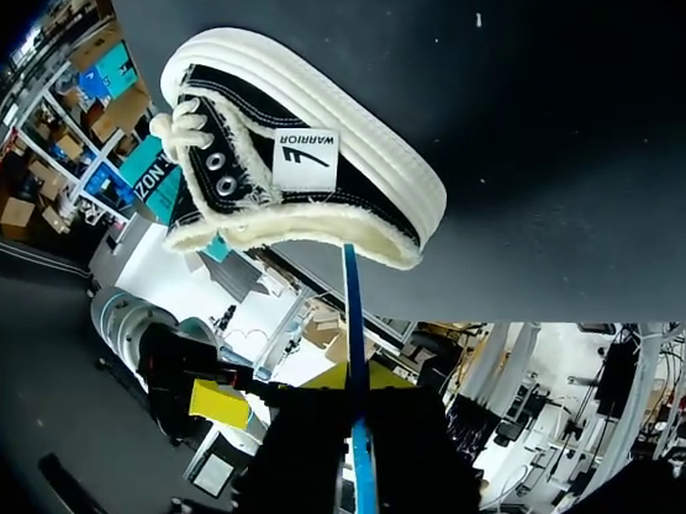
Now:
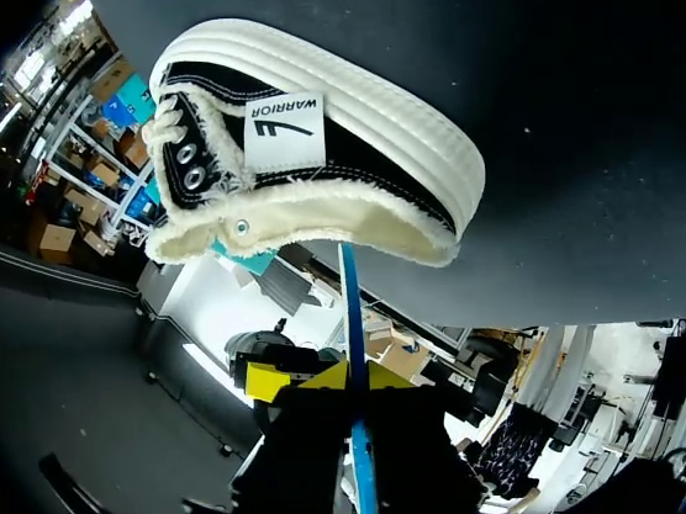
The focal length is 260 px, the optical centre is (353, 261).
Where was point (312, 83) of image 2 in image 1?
[329, 119]
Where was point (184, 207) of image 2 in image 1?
[219, 211]
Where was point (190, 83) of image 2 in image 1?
[217, 92]
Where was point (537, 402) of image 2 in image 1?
[480, 397]
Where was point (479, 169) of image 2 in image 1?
[443, 200]
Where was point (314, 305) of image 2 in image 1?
[261, 293]
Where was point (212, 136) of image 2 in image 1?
[242, 151]
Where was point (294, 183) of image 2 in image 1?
[313, 203]
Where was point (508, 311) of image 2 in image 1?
[455, 307]
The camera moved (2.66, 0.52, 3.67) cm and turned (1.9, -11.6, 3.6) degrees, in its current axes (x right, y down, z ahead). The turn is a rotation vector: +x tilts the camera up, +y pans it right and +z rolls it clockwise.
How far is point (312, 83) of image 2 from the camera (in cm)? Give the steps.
Match in image 1: (329, 119)
Lens distortion: too large to triangulate
Estimated depth ≈ 9.2 cm
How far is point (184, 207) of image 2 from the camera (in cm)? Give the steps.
Match in image 1: (219, 211)
Lens distortion: too large to triangulate
Estimated depth ≈ 8.9 cm
